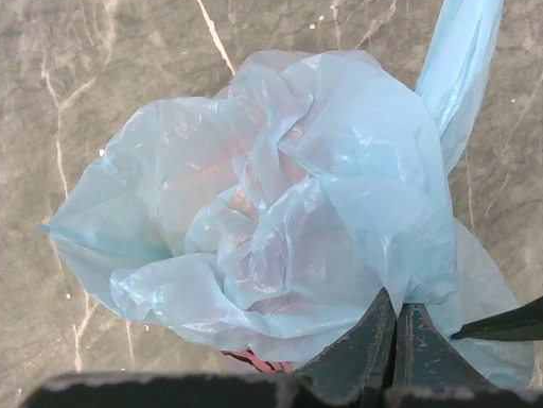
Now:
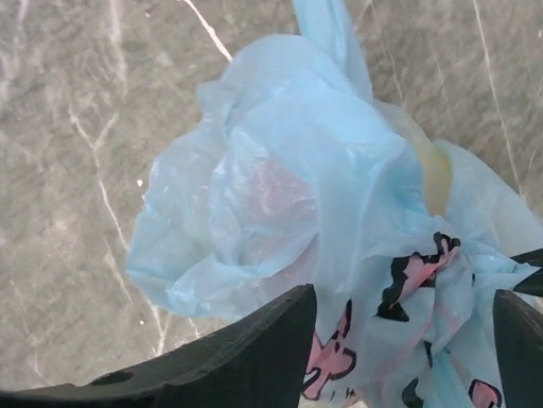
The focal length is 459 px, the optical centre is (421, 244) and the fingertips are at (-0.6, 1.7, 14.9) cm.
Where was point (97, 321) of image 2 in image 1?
[16, 286]
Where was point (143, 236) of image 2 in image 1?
[85, 194]
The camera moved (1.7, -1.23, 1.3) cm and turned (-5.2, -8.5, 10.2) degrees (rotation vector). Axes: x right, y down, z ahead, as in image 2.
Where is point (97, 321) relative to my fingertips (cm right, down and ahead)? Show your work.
Match in image 1: (16, 286)
Lens distortion: small
Without the rotation = (16, 286) rotated by (5.2, 8.5, -10.2) degrees = (135, 299)
Parallax in x = 135 - 97 = 38 px
Pixels from centre = 135 - 421 = -286 px
Depth = (focal length * move right - pixels from centre * move ahead) / parallax = (459 * 1.7 - (-286) * 1.3) / 38 = (780.3 - (-371.8)) / 38 = 1152.1 / 38 = 30.3 cm
Right of the camera ≈ -21.7 cm
Down from the camera ≈ 5.2 cm
From the fingertips = (right, down, depth) - fingertips = (-21.7, 5.2, 30.3) - (-0.6, 1.7, 14.9) = (-21.1, 3.5, 15.4) cm
Between the fingers? no
